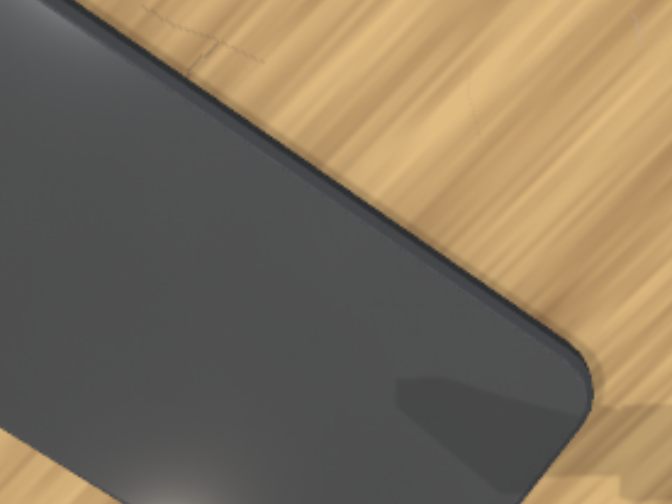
### Distance of the phone located at column 140, row 281 from the lens in inches? Just the number.
6.5

### Distance of the spot at column 524, row 393 from the lens in inches? Just the number.
6.3

### How far away does the spot at column 81, row 196 sit from the point where this was shot in inches? Just the number.
6.4

### depth of the spot at column 308, row 57
Give it in inches. Just the number.
6.2

### The spot at column 32, row 42 is how far from the camera in inches? Just the number.
6.2

### How far does the phone located at column 140, row 281 sit from the spot at column 81, row 196 in inches? Just the number.
0.7

